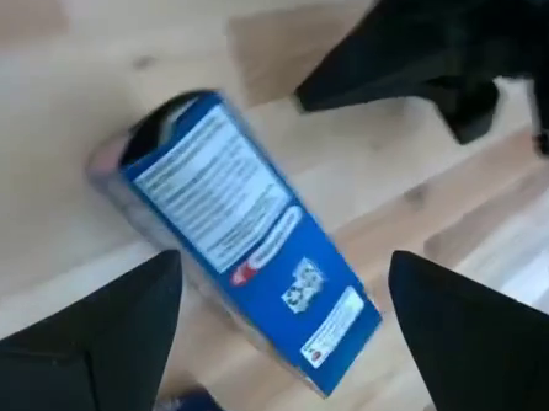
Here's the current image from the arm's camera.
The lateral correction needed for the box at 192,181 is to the left.
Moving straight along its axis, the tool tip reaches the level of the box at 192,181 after 2.9 centimeters.
